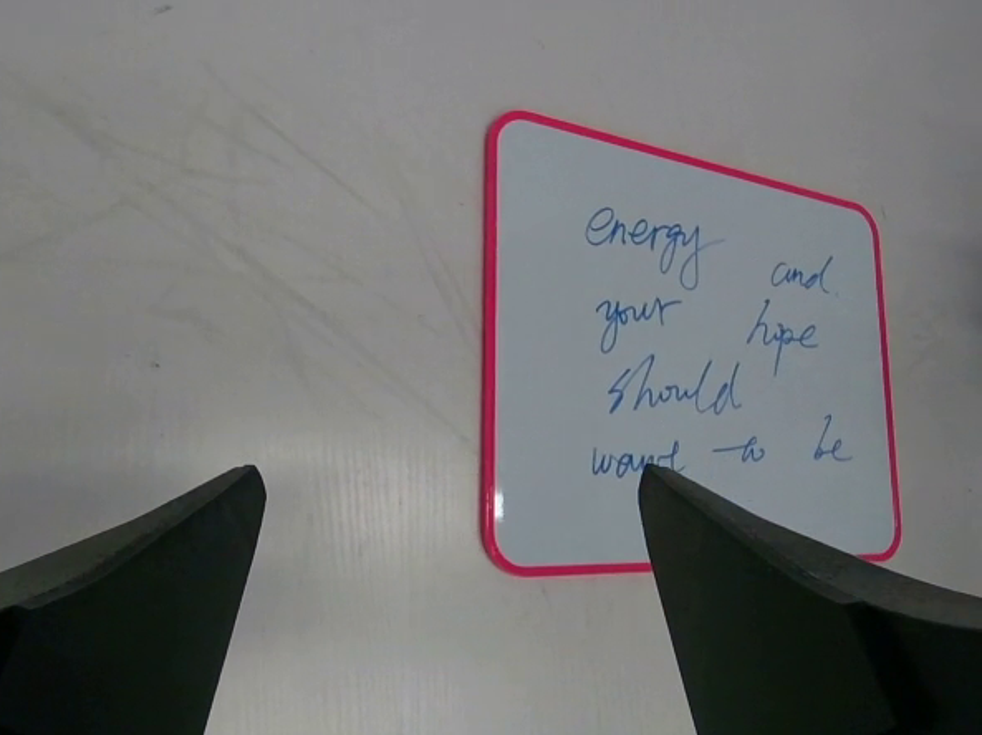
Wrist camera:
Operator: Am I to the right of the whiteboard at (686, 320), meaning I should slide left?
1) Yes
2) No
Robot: 2
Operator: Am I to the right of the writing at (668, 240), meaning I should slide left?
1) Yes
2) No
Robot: 2
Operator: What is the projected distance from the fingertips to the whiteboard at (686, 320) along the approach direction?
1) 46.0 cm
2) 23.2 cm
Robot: 2
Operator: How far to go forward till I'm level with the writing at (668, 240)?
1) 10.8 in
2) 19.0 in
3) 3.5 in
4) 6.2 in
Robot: 1
